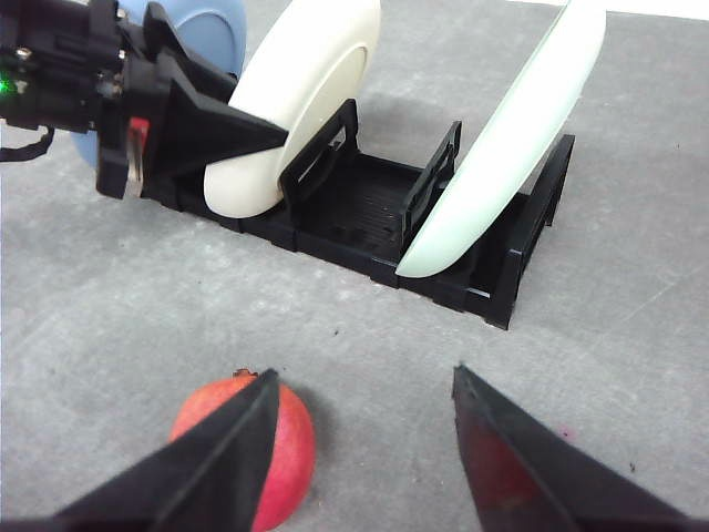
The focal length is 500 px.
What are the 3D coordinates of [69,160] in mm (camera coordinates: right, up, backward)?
(-306, 108, -522)

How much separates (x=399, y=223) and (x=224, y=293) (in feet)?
0.495

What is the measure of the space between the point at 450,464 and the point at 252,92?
0.794ft

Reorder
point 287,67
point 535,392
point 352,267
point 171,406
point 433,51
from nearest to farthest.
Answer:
point 287,67 < point 535,392 < point 171,406 < point 352,267 < point 433,51

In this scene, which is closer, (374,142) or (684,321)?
(684,321)

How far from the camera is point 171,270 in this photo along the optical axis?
0.408m

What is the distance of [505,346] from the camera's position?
334 mm

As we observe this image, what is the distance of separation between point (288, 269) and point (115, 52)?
0.621 feet

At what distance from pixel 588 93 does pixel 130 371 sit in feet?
1.577

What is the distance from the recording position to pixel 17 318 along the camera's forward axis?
39.3 cm

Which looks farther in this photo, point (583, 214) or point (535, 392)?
point (583, 214)

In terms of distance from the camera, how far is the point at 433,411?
0.311 meters

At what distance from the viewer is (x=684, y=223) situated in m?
0.383

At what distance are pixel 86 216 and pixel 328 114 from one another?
252 mm

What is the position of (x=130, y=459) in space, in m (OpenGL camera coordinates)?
(-0.145, -0.121, -0.312)

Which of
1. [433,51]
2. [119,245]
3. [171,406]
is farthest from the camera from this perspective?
[433,51]

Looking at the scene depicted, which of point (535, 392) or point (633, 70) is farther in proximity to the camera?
point (633, 70)

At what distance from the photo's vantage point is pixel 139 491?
0.073 m

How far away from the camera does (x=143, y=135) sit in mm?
277

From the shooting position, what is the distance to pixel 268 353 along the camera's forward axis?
1.148 ft

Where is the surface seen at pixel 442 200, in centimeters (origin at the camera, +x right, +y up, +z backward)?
(3.8, 3.2, -24.5)

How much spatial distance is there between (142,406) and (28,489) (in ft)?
0.257

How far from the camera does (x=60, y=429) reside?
13.00 inches
